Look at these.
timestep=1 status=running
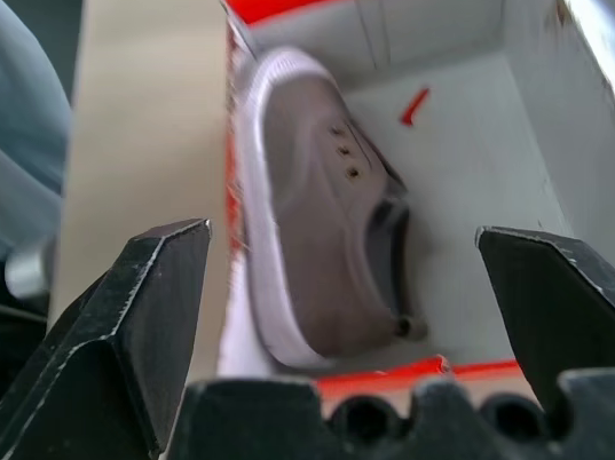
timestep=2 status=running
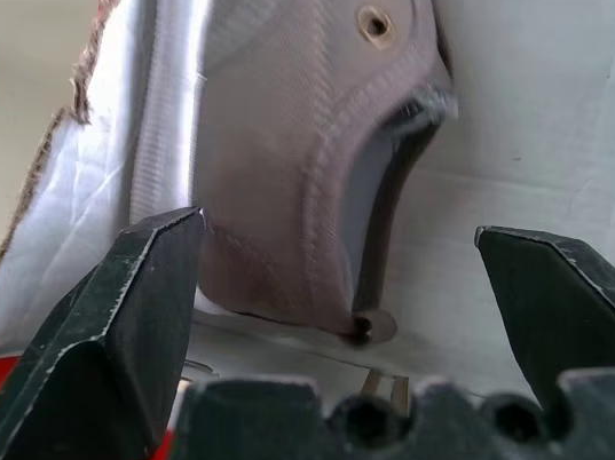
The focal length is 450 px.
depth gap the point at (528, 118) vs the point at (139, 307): 7.1 cm.
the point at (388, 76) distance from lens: 10.7 cm.
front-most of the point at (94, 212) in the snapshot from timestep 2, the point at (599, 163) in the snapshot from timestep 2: The point at (94, 212) in the snapshot from timestep 2.
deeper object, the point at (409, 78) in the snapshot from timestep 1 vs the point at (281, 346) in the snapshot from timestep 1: The point at (409, 78) in the snapshot from timestep 1.
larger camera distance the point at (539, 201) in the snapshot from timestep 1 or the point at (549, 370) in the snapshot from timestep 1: The point at (539, 201) in the snapshot from timestep 1.
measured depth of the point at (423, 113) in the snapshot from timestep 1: 24.8 cm.
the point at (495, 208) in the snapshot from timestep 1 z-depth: 21.8 cm.
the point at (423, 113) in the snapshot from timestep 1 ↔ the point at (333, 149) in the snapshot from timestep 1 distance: 7.5 cm.
